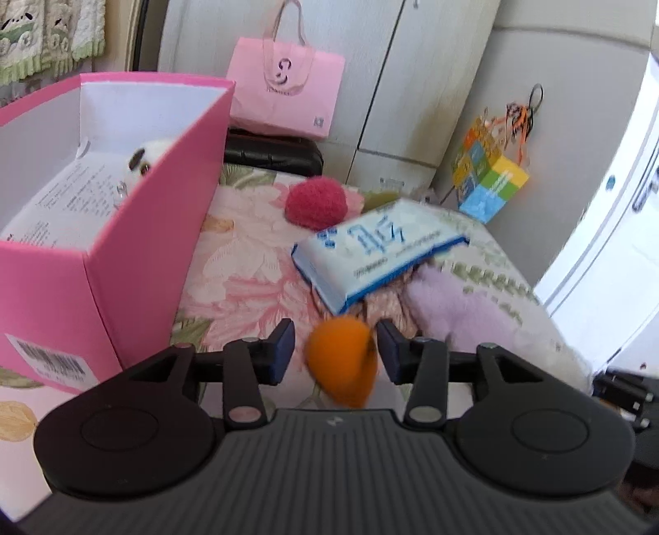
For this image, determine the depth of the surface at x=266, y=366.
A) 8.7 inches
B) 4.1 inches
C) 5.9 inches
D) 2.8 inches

B) 4.1 inches

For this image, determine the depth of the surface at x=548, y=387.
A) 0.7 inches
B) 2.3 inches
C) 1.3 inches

B) 2.3 inches

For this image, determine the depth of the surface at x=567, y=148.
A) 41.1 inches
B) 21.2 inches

B) 21.2 inches

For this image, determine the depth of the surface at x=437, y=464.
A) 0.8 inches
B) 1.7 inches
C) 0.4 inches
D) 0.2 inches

B) 1.7 inches

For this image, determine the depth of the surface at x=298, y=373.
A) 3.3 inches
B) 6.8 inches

B) 6.8 inches

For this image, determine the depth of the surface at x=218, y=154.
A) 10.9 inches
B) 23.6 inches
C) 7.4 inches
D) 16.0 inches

A) 10.9 inches

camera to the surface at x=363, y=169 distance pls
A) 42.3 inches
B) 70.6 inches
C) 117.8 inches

A) 42.3 inches

